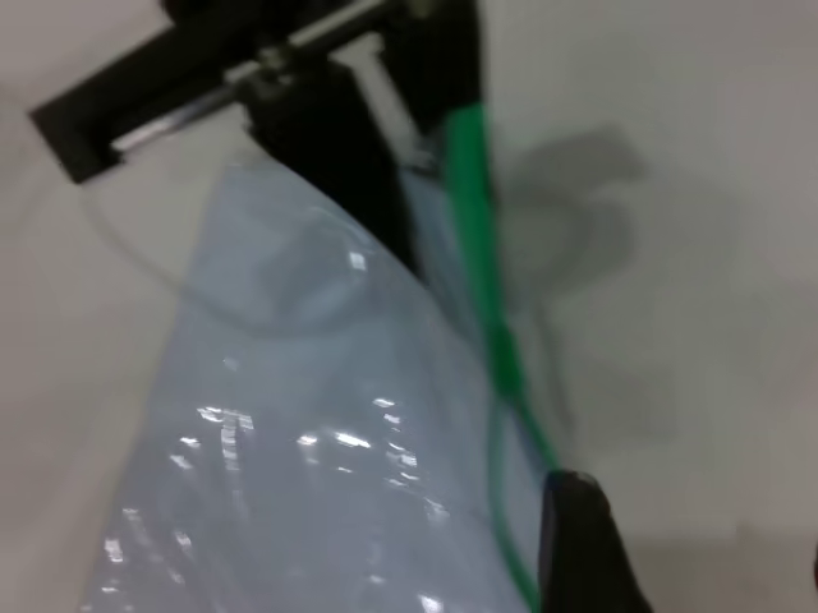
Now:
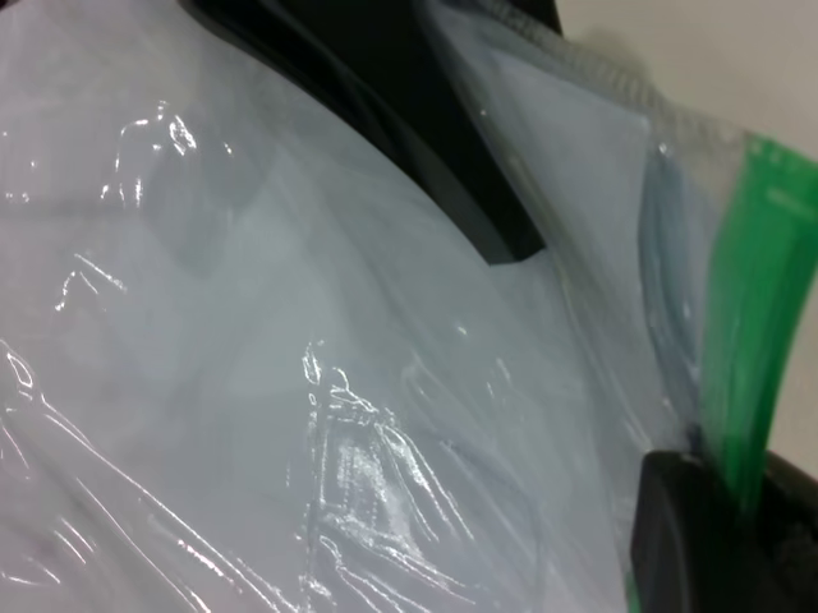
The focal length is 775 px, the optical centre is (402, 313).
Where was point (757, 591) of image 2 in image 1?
on the gripper
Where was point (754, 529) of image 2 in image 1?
on the gripper
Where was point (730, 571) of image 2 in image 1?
on the gripper
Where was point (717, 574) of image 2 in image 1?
on the gripper
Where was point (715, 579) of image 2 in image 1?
on the gripper
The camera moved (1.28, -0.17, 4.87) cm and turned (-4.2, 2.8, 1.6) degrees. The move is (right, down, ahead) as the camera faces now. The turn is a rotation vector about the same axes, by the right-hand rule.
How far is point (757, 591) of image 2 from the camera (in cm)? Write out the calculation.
Match in image 1: it moves with the camera, so can't triangulate
Depth ≈ 9.2 cm
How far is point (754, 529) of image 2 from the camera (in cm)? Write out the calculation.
Match in image 1: it moves with the camera, so can't triangulate
Depth ≈ 10.5 cm
